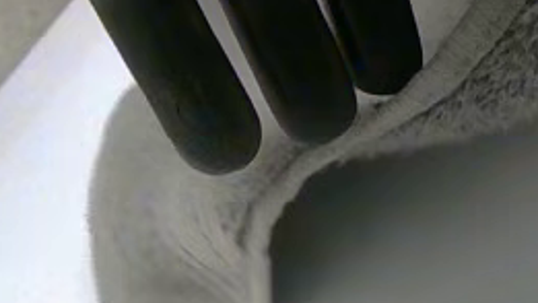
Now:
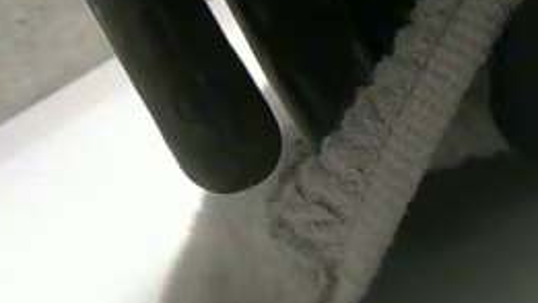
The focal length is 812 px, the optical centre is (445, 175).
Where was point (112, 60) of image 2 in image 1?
[24, 62]
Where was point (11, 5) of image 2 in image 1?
out of view
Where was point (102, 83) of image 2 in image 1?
[23, 90]
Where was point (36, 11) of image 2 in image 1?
out of view
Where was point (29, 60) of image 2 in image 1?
out of view
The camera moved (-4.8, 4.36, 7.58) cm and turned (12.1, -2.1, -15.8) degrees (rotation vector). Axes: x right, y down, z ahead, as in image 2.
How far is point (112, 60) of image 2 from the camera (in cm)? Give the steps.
In image 1: (24, 62)
Lens distortion: small
Without the rotation = (24, 62) rotated by (-12.1, 2.1, 15.8) degrees = (91, 130)
Parallax in y = 130 − 60 = 70 px
Pixels from centre = 130 − 175 = -45 px
Depth = (focal length × move down − pixels from centre × move ahead) ÷ parallax = (812 × 4.36 − (-45) × 7.58) ÷ 70 = (3540.32 − (-341.1)) ÷ 70 = 3881.42 ÷ 70 = 55.4 cm
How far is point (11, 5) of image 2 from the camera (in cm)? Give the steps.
In image 1: out of view, so can't triangulate
Depth by eye ≈ 53.3 cm
